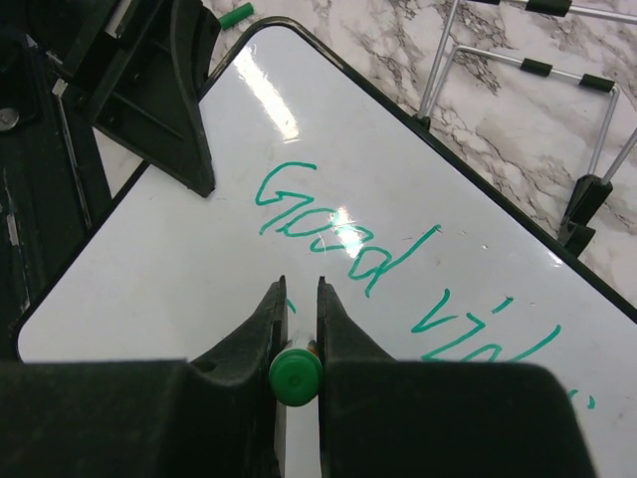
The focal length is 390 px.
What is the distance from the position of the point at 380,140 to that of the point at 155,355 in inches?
7.56

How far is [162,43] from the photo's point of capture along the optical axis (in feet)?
0.75

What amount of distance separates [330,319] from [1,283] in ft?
1.29

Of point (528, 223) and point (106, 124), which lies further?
point (106, 124)

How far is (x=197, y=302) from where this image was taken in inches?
9.24

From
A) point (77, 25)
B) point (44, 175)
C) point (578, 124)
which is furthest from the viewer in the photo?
point (44, 175)

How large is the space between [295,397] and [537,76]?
405 mm

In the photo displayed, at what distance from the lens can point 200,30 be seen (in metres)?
0.24

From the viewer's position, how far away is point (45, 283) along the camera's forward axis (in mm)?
358

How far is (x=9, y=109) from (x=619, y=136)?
607mm

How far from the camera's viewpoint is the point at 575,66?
0.37 m

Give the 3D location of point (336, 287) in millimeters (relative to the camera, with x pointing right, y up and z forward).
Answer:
(9, -26, 224)

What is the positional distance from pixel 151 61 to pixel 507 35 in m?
0.34

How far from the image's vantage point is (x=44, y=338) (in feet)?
0.86

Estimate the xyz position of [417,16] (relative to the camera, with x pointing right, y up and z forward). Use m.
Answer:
(0.100, 0.234, 0.404)

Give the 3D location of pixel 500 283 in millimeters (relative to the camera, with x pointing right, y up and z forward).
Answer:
(97, -23, 211)

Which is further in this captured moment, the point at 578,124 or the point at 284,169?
the point at 578,124

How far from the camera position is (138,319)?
25.0 centimetres

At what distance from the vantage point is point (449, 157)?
216 millimetres

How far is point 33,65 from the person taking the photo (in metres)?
0.44

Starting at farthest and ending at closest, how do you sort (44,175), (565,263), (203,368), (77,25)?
(44,175)
(77,25)
(565,263)
(203,368)

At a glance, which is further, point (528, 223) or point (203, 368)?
point (528, 223)

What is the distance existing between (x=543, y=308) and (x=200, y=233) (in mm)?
200
